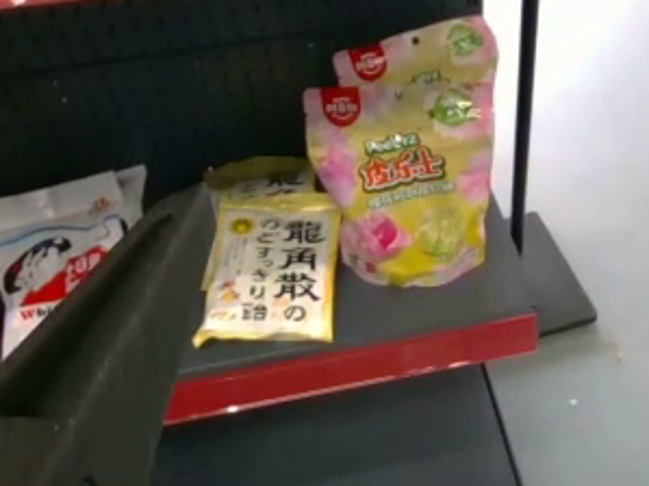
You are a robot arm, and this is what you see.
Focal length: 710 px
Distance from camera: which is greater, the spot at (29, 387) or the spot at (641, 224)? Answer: The spot at (641, 224), by depth.
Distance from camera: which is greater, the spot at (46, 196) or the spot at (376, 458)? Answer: The spot at (376, 458), by depth.
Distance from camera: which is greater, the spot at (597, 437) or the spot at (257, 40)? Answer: The spot at (597, 437), by depth.
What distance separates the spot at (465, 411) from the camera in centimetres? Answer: Its depth is about 109.0 centimetres.
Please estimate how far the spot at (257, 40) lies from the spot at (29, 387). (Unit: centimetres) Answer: That's roughly 76.1 centimetres.
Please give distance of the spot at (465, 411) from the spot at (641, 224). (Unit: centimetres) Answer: It comes to 62.1 centimetres.
